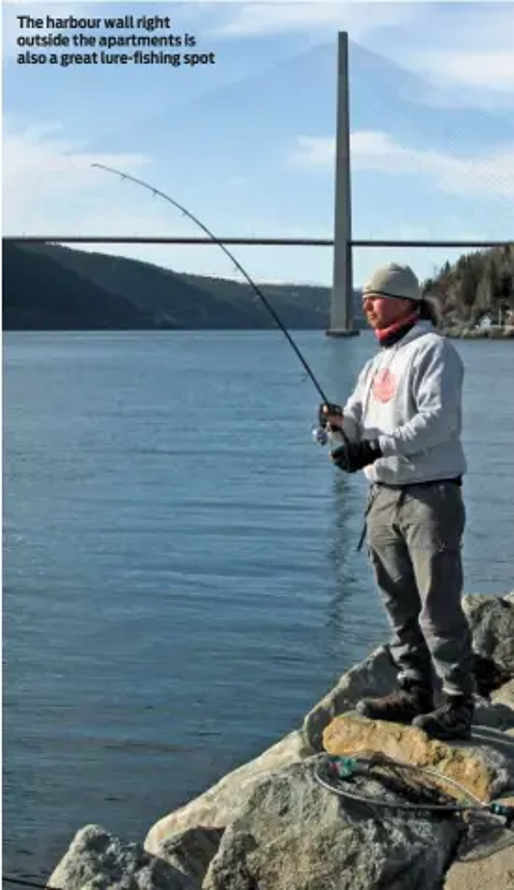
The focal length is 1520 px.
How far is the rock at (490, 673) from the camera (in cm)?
620.7
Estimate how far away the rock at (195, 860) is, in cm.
411.9
